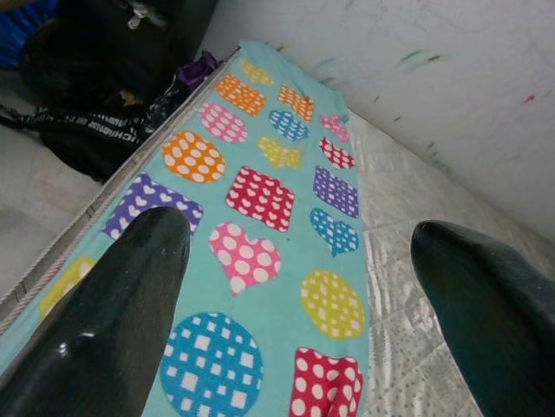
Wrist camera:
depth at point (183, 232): 9.3 cm
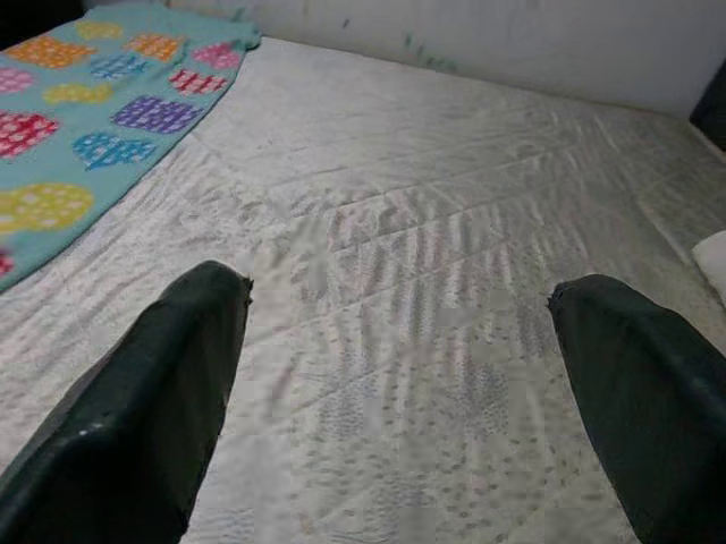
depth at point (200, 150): 81.7 cm
